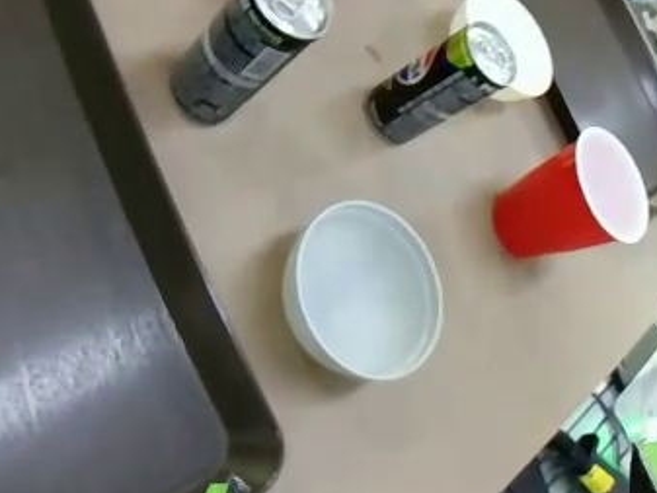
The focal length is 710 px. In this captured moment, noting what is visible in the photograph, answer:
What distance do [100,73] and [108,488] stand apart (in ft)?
0.758

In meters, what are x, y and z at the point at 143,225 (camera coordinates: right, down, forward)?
(-0.106, -0.012, 0.396)

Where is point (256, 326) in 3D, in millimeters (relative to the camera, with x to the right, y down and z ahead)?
(-46, 51, 447)

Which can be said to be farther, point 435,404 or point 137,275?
point 435,404

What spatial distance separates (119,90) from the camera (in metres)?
0.388

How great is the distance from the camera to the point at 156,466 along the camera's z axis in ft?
1.210

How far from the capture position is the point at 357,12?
1.961ft

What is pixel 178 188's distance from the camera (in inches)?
17.06

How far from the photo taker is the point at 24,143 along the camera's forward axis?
1.202 ft

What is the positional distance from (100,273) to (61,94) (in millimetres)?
108

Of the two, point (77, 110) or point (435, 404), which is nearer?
point (77, 110)

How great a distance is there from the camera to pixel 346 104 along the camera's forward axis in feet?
1.835

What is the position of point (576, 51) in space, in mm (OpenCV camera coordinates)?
(274, -217, 732)

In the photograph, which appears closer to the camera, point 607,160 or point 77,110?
point 77,110

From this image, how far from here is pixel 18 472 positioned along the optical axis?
1.026 ft

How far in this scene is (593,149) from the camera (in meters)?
0.520

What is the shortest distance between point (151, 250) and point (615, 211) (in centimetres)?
34.1

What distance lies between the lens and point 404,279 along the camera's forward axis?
50.9cm

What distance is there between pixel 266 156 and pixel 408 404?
207 millimetres

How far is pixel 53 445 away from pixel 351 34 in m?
0.414

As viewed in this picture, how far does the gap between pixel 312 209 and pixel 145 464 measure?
222mm
